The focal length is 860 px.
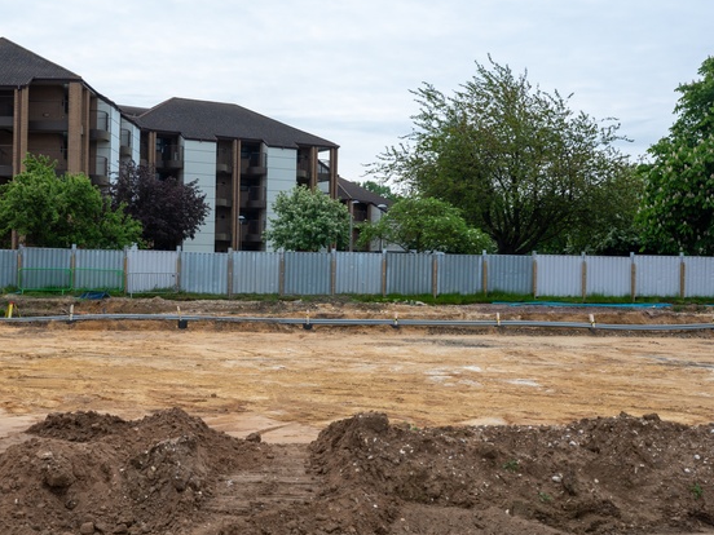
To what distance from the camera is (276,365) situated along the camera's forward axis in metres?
19.5

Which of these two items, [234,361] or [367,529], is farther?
[234,361]

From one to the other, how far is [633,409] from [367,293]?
67.7ft

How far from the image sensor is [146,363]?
62.1 feet

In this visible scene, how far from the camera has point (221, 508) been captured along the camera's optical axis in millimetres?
7077

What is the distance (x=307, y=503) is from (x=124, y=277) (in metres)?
27.7

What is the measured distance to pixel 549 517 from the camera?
7.32 m

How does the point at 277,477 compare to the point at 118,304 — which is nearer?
the point at 277,477

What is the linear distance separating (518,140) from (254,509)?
37.9 meters

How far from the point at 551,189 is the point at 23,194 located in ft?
82.1

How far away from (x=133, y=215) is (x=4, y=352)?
32389 mm

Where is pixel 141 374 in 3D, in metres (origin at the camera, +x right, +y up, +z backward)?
(-4.42, -2.19, -17.19)

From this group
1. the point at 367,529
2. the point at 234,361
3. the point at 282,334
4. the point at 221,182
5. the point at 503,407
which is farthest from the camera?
the point at 221,182

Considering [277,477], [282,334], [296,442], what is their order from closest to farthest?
[277,477]
[296,442]
[282,334]

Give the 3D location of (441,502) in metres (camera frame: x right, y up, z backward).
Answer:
(0.71, -2.01, -7.44)

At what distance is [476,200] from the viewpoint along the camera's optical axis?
44.0 metres

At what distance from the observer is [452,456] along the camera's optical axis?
7.91 m

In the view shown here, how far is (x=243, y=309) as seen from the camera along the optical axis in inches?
1222

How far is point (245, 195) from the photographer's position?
7084 centimetres

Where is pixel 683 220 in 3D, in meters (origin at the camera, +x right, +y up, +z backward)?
(13.11, 1.91, -36.39)

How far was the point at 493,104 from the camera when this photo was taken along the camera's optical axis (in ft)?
143

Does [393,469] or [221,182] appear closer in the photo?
[393,469]

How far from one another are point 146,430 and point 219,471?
4.18 feet
